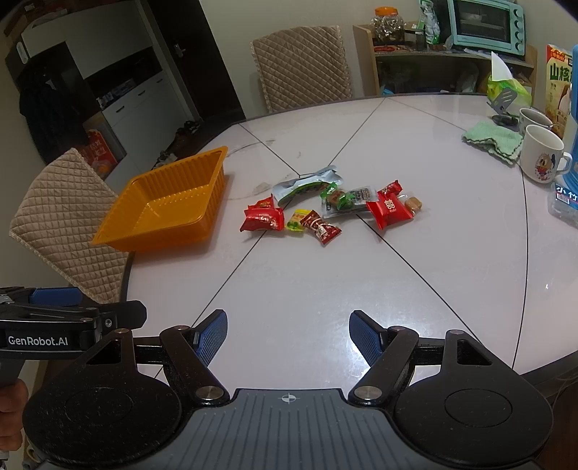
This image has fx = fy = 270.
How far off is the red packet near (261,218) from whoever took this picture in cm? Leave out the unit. 39.0
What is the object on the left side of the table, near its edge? It is an empty orange plastic tray.
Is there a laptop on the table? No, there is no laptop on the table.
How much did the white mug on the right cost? Can't tell from the photo.
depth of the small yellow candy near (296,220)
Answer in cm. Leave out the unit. 39.3
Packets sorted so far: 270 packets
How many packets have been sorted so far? So far, 270 packets have been sorted.
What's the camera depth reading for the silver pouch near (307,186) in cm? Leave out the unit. 42.2
